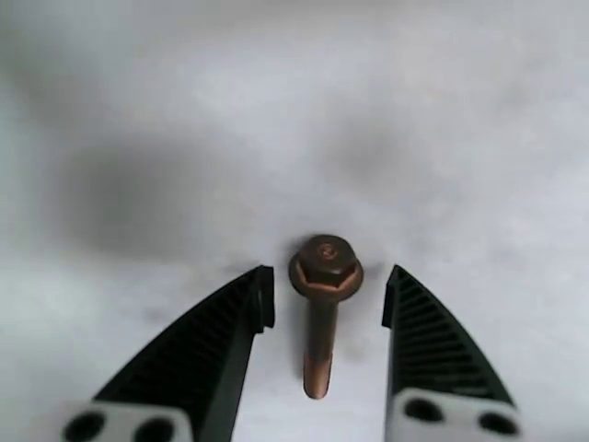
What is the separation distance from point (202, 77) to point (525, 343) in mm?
140

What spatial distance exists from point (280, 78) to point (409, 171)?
4.2 cm

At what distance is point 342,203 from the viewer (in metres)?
0.12

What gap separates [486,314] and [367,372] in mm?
49

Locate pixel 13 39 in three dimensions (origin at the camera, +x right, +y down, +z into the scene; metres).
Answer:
(-0.063, -0.040, 0.092)

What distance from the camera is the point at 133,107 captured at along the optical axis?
101 millimetres

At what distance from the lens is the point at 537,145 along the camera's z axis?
10.7 cm

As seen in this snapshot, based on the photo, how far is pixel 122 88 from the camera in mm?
98

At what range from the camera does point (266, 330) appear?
14.6 centimetres

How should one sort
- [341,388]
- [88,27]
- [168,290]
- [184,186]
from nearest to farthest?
1. [88,27]
2. [184,186]
3. [168,290]
4. [341,388]

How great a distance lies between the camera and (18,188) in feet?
0.37

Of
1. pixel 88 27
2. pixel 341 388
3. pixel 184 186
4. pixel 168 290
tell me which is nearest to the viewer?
pixel 88 27

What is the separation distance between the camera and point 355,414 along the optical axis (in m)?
0.17

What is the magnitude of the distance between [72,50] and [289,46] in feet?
0.16

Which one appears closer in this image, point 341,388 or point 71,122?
point 71,122

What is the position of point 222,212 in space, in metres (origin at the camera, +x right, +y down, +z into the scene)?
(-0.021, -0.002, 0.117)

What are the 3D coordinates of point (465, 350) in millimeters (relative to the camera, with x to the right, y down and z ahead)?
(38, 29, 92)

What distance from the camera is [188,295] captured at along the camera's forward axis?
13.5 centimetres

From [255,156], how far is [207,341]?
48 millimetres

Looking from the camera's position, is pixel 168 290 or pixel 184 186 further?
pixel 168 290

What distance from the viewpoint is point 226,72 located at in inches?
3.79

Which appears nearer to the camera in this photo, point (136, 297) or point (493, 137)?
point (493, 137)
